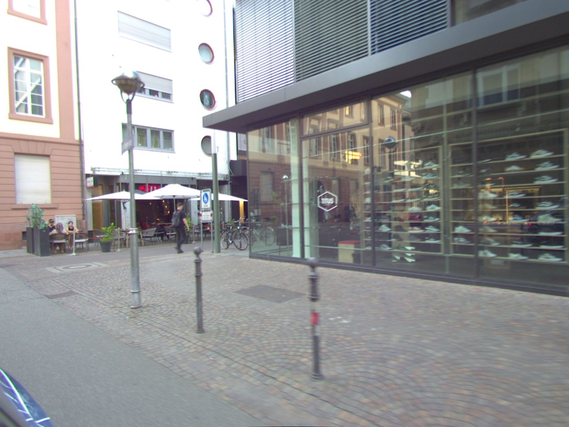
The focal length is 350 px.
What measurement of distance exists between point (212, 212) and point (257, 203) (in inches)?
511

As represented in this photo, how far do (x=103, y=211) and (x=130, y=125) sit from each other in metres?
15.4

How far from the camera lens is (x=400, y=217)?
839 cm

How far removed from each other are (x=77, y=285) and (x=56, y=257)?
6738mm

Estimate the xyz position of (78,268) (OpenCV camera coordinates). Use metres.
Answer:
(-5.72, 1.50, 10.08)

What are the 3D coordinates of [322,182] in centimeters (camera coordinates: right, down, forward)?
(108, -85, 995)

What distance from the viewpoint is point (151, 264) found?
10.1m

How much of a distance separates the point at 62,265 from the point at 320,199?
777 centimetres

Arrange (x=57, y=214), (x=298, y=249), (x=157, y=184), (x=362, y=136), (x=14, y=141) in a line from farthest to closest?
(x=157, y=184)
(x=57, y=214)
(x=14, y=141)
(x=362, y=136)
(x=298, y=249)

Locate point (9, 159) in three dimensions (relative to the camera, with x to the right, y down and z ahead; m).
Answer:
(-11.71, -2.25, 15.50)

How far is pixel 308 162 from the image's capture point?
9.24m

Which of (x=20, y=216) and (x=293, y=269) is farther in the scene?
(x=20, y=216)

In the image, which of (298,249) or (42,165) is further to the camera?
(42,165)

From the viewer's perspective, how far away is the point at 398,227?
8417mm

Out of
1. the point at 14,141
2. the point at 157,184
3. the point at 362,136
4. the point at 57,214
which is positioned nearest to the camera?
the point at 362,136

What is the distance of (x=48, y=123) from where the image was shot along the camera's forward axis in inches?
651

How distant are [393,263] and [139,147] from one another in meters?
16.7

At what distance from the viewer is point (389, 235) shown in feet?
28.9

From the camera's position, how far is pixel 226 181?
76.4 feet

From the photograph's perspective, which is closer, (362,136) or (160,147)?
(362,136)

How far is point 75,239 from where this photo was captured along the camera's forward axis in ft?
50.1

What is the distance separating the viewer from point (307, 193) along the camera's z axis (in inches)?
367

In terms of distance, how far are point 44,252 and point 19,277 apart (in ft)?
16.2
